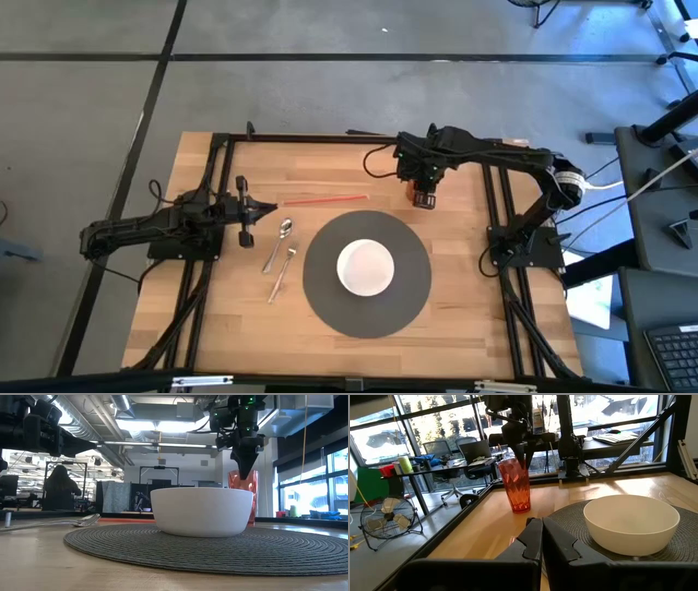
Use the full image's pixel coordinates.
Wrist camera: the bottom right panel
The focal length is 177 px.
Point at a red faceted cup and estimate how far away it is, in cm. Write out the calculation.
Pixel: (515, 488)
Edge pixels: (510, 459), (525, 511)
Apparent span = √((525 − 510)² + (511 − 459)²) = 54 px
Actual span ≈ 16.4 cm
Distance from the camera = focal length × actual span / apparent span = 177 × 16.4 / 54 = 53.8 cm
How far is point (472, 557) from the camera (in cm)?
38.0
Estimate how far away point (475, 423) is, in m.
3.23
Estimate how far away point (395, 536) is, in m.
2.22
